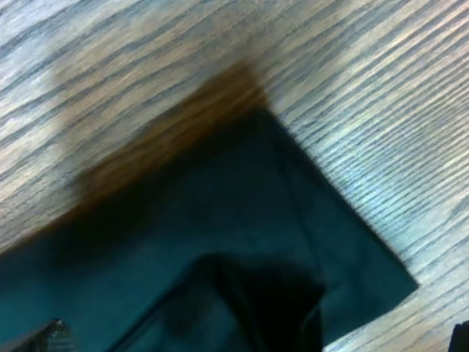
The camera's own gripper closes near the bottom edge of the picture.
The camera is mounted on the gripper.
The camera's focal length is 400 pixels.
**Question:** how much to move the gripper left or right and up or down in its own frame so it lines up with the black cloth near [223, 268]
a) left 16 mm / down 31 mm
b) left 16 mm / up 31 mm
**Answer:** a)

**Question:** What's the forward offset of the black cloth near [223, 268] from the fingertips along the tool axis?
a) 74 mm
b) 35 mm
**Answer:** a)

